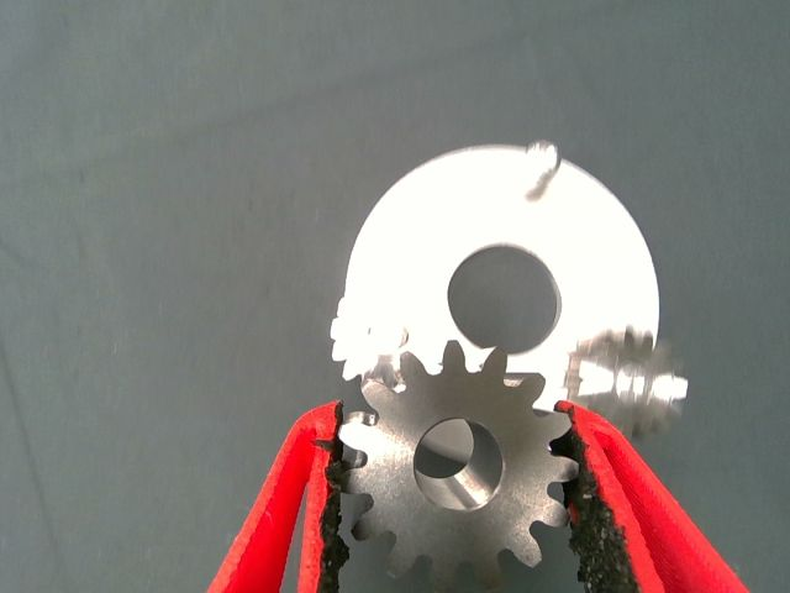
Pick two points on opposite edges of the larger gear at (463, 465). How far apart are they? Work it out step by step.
True size ≈ 3.5 cm
Endpoints: (345, 486), (550, 451)
Size in the image = √((550 − 345)² + (486 − 451)²) = 208 px
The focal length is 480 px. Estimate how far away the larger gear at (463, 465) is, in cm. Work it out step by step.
Depth = focal length × true size / size in the image = 480 × 3.5 / 208 = 8.1 cm
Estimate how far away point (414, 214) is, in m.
0.21
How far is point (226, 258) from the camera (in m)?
0.21
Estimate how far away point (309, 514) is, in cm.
7.1
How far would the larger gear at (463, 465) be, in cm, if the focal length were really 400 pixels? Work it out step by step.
Depth = focal length × true size / size in the image = 400 × 3.5 / 208 = 6.7 cm
